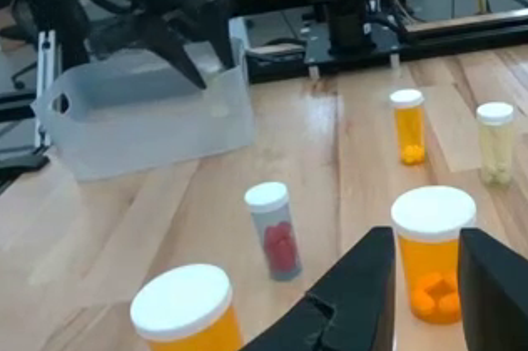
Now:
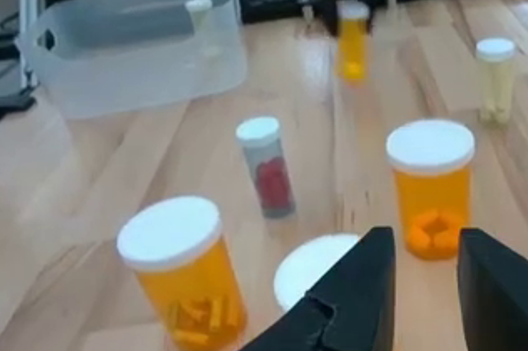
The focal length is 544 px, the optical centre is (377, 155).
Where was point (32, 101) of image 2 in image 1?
[45, 160]
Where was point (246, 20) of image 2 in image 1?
[254, 81]
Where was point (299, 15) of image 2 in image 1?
[306, 75]
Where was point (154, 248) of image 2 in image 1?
[166, 317]
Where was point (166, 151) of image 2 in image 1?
[175, 211]
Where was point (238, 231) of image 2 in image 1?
[246, 299]
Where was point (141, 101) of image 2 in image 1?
[151, 161]
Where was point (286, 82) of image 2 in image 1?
[293, 142]
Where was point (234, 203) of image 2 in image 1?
[243, 269]
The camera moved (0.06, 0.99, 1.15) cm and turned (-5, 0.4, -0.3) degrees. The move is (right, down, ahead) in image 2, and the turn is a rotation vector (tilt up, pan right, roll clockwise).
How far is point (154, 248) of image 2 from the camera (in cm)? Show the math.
Same point in image 1: (166, 317)
Lens distortion: small
Corrected for the turn = (166, 317) rotated by (5, -0.4, 0.3) degrees = (166, 266)
Shift in y = 266 - 248 = 18 px
Pixels from centre = 266 - 155 = 111 px
Depth = (focal length · move down - pixels from centre · move ahead) / shift = (544 · 0.99 - 111 · 1.15) / 18 = (538.56 - 127.65) / 18 = 410.91 / 18 = 22.8 cm
